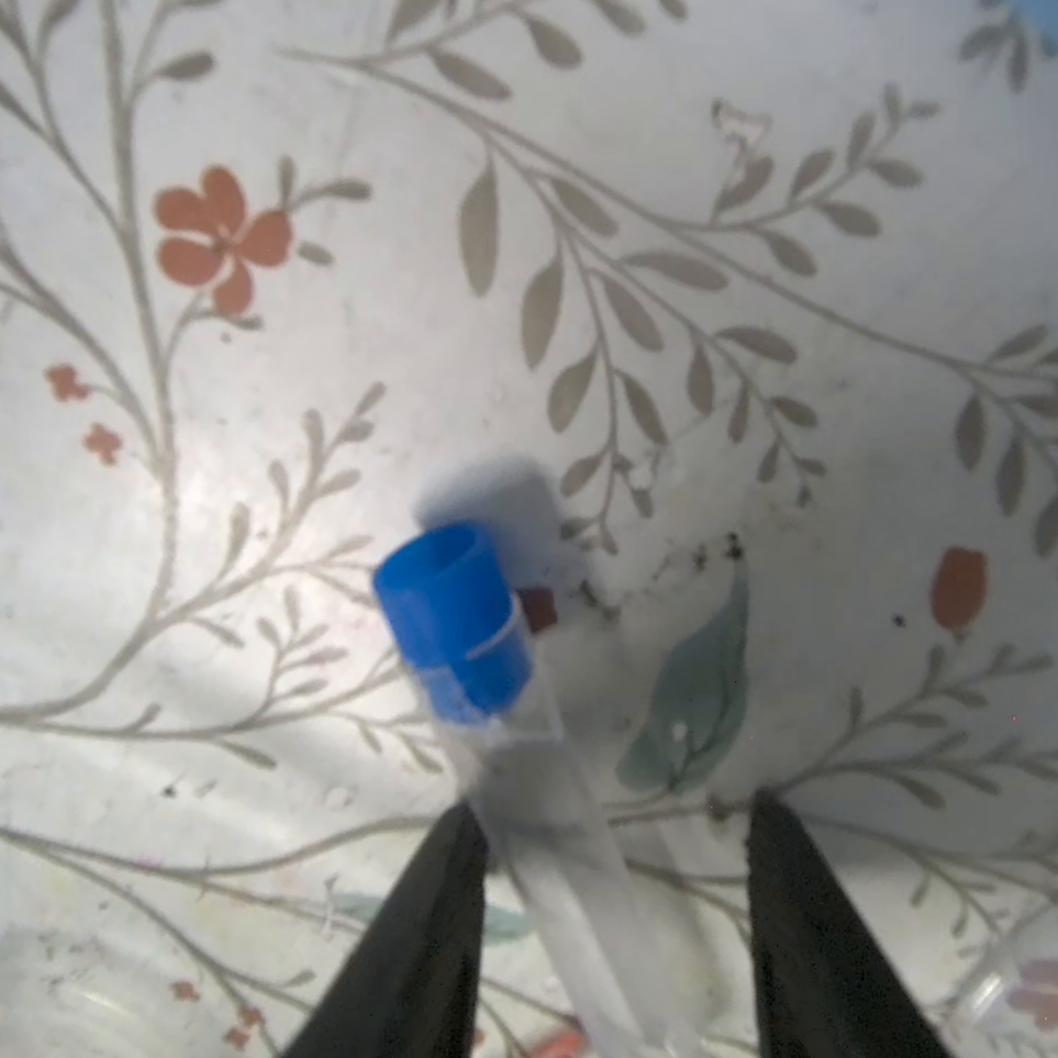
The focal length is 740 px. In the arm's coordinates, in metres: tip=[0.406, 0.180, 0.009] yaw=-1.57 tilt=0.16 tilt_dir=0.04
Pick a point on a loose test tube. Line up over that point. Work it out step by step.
Loose test tube: at (516, 765)
Where the gripper would land: (611, 845)
Error right in the image ≈ -0.011 m
Error up in the image ≈ 0.016 m
Image right, in the arm's axes = (cos(yaw), sin(yaw)) = (cos(-1.57), sin(-1.57)) = (0.001, -1.000)
Image up, in the arm's axes = (-sin(yaw), cos(yaw)) = (1.000, 0.001)
Move = error right * image right + error up * image up = -0.011 * (0.001, -1.000) + 0.016 * (1.000, 0.001) = (0.016, 0.011) m
Target = tip + move = (0.406, 0.180) + (0.016, 0.011) = (0.422, 0.191) m
Length of the move = sqrt(0.016^2 + 0.011^2) = 0.019 m
Lined up before moving (within 0.02 m)? 0.019 < 0.02, so yes
